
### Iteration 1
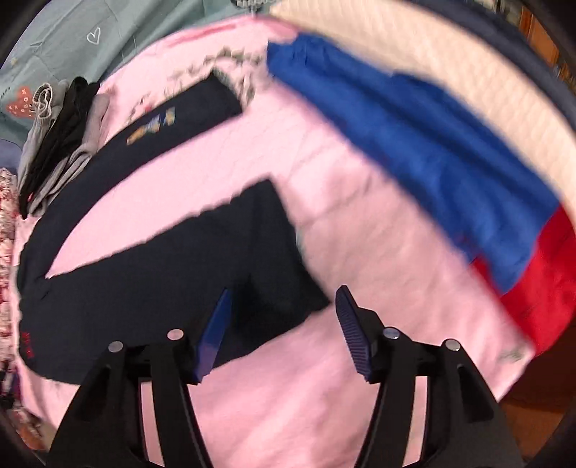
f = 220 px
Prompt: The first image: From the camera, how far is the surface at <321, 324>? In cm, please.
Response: Approximately 14.8 centimeters


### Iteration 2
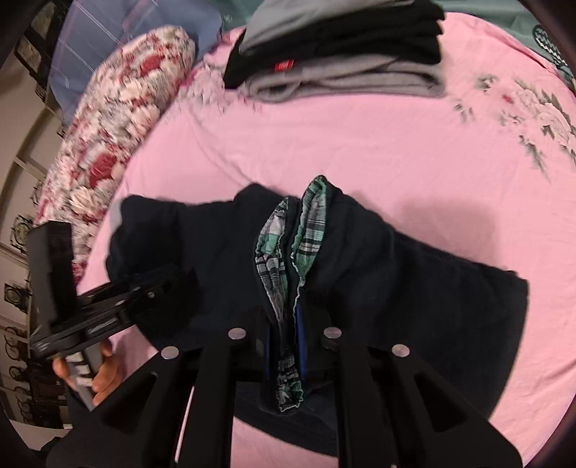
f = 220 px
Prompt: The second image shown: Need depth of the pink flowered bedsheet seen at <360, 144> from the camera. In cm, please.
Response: Approximately 19.8 centimeters

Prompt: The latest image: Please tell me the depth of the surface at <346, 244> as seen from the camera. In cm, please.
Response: Approximately 12.3 centimeters

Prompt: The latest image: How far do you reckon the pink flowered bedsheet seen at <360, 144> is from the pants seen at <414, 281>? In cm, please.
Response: Approximately 14.0 centimeters

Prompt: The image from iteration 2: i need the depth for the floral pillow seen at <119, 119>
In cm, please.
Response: Approximately 33.6 centimeters

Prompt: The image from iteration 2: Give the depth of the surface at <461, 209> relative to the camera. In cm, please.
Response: Approximately 14.2 centimeters

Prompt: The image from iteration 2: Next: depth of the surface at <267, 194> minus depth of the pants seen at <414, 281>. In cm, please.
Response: Approximately 6.2 centimeters

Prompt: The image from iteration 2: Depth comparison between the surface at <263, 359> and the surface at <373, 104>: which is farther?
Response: The surface at <373, 104>

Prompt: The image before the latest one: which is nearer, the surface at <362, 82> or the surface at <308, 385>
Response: The surface at <308, 385>

